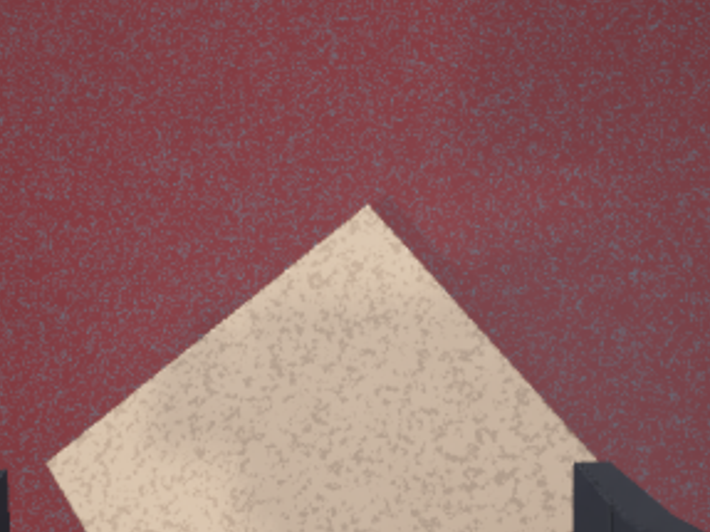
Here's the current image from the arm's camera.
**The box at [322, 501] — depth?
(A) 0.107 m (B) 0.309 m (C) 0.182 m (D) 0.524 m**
(B) 0.309 m

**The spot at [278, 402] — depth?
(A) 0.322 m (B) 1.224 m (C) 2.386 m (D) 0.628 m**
(A) 0.322 m

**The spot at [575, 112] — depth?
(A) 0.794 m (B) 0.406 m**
(B) 0.406 m

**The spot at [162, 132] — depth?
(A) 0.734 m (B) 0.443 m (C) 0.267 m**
(B) 0.443 m

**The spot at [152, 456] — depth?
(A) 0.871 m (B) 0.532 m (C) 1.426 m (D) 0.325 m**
(D) 0.325 m

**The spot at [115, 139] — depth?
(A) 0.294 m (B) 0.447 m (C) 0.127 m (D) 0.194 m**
(B) 0.447 m

